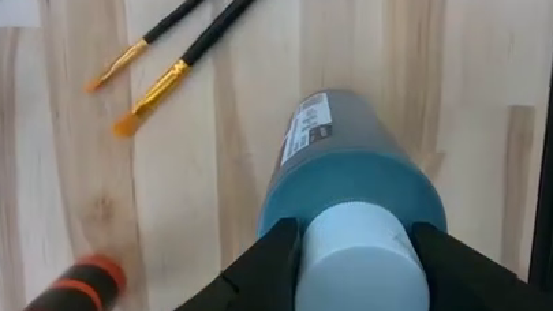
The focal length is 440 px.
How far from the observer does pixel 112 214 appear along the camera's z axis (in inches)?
10.06

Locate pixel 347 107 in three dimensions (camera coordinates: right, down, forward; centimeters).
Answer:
(2.8, -1.9, 17.1)

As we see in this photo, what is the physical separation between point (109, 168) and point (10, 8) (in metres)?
0.094

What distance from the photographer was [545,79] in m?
0.234

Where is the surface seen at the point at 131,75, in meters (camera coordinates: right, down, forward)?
(-0.076, -0.042, 0.240)

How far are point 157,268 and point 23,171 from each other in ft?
0.294

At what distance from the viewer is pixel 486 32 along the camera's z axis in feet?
0.756

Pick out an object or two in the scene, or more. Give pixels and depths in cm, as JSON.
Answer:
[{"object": "teal white-capped bottle", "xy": [350, 208], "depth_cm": 9.8}]

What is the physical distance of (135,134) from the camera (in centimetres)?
24.6

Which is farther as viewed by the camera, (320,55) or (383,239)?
(320,55)

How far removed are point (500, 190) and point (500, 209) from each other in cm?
1.2

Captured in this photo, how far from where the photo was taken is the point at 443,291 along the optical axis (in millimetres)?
79

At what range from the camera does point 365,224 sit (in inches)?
3.51

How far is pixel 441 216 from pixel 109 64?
195 millimetres

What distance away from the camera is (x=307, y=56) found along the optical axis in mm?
236

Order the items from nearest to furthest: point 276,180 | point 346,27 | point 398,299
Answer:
point 398,299
point 276,180
point 346,27

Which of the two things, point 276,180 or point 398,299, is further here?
point 276,180

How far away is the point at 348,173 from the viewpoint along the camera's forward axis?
0.342 ft
